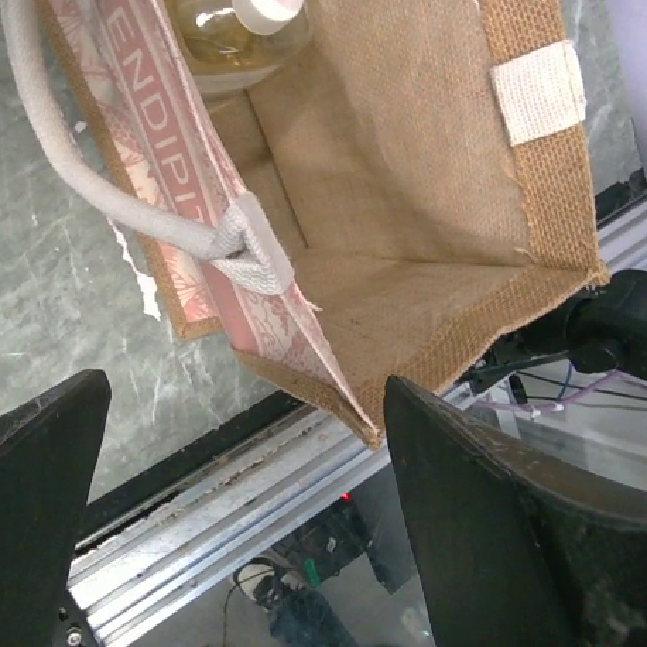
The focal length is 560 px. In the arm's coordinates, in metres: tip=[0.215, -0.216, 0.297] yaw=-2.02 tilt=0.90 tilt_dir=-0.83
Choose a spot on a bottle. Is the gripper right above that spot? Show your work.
Bottle: pixel (242, 21)
Spot straight below the gripper: (92, 315)
Error right in the picture ≈ 0.048 m
Error up in the picture ≈ 0.152 m
Picture right, in the arm's axes = (cos(yaw), sin(yaw)) = (cos(-2.02), sin(-2.02)) = (-0.434, -0.901)
Picture up, in the arm's axes = (-sin(yaw), cos(yaw)) = (0.901, -0.434)
Move = error right * picture right + error up * picture up = 0.048 * (-0.434, -0.901) + 0.152 * (0.901, -0.434) = (0.116, -0.109) m
Target = tip + move = (0.215, -0.216) + (0.116, -0.109) = (0.331, -0.325) m
Length of the move = sqrt(0.116^2 + (-0.109)^2) = 0.159 m
Lined up (within 0.02 m)? 0.159 >= 0.02, so no
